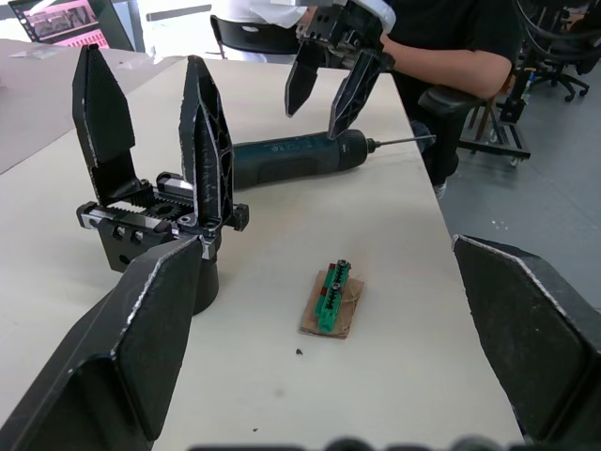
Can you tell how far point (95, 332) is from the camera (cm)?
6.1 centimeters.
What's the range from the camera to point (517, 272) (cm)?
7.3 centimeters.
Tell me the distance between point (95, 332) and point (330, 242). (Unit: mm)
225 millimeters.
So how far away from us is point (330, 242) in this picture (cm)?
27.8 centimeters.
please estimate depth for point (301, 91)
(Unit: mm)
375 millimeters.
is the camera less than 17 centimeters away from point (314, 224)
Nope.
